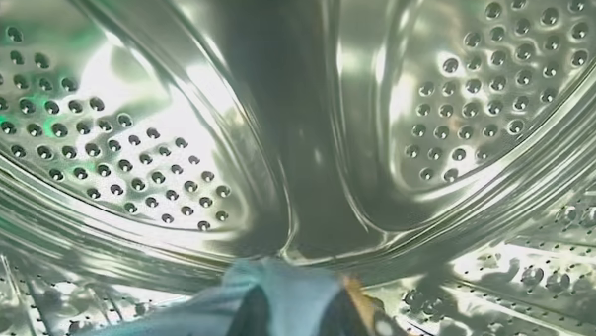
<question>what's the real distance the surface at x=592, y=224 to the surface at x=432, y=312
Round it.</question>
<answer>11 cm</answer>
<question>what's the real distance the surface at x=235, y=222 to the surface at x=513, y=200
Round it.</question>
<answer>18 cm</answer>
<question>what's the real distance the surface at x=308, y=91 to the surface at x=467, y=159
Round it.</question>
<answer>11 cm</answer>
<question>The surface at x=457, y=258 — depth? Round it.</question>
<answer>31 cm</answer>
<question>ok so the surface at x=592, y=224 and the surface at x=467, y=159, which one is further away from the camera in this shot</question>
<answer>the surface at x=467, y=159</answer>
